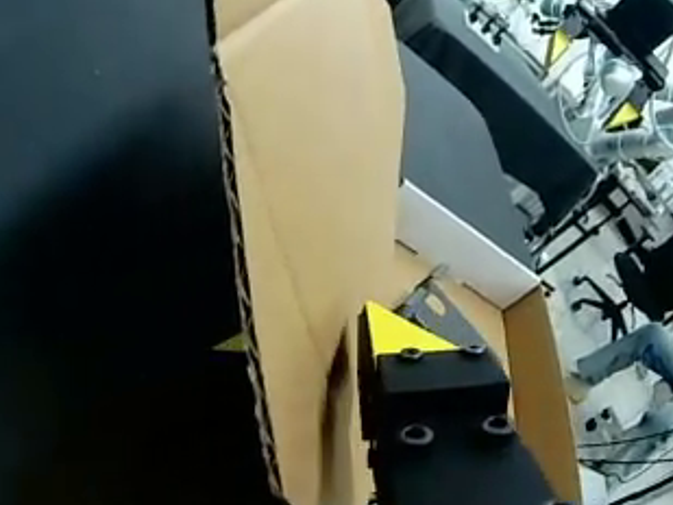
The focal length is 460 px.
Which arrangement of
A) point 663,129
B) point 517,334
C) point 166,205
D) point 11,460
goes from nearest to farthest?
point 11,460, point 166,205, point 517,334, point 663,129

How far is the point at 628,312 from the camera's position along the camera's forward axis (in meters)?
2.88

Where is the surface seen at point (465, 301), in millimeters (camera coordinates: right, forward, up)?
(89, 315, -37)

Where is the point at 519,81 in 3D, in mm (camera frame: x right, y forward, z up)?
(582, 1292, 514)

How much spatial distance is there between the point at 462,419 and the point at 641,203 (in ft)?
7.68

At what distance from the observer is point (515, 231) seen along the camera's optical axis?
463 mm

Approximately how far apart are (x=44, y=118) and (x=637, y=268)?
3.17m

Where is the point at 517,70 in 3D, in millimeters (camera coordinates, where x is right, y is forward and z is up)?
(644, 1435, 612)

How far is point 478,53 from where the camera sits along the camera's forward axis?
1.12 metres

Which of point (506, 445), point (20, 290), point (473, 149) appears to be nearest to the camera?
point (506, 445)

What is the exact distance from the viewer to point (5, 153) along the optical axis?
152 millimetres

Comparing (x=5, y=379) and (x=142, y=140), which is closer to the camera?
(x=5, y=379)

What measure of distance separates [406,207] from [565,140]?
115.9cm

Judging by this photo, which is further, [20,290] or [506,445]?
[20,290]

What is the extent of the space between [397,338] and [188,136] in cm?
17.9

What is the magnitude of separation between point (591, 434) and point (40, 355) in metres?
2.44

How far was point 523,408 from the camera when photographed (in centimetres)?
27.2

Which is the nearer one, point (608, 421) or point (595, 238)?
point (608, 421)

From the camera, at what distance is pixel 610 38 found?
0.41 m

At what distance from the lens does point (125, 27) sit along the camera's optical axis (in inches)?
9.67

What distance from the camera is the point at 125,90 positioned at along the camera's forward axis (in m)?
0.22

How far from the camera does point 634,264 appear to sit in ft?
8.49

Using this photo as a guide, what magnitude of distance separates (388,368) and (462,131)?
0.52m
